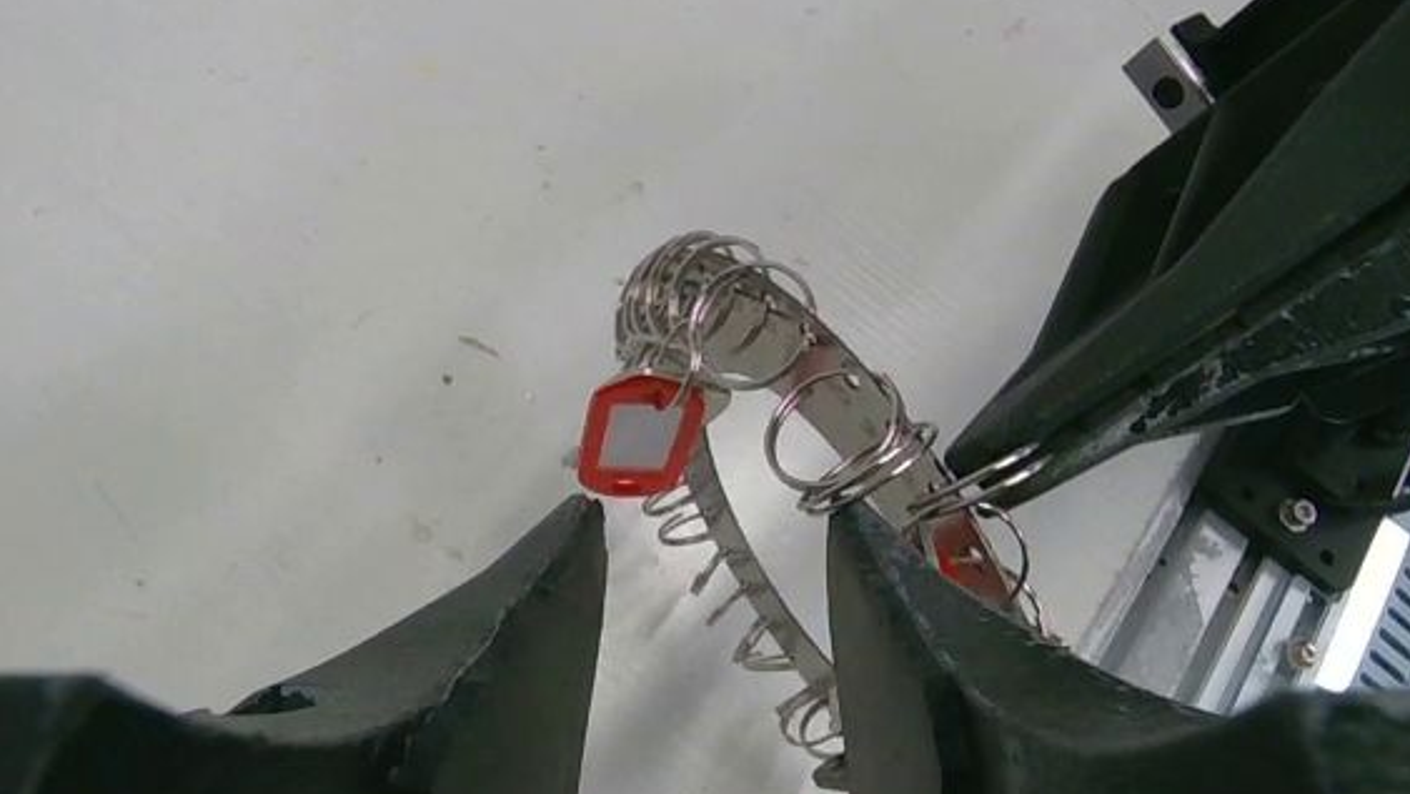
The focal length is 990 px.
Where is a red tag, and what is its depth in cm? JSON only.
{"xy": [637, 447], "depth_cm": 18.5}
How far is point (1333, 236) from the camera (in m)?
0.13
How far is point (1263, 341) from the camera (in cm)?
12.9
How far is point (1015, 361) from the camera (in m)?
0.39
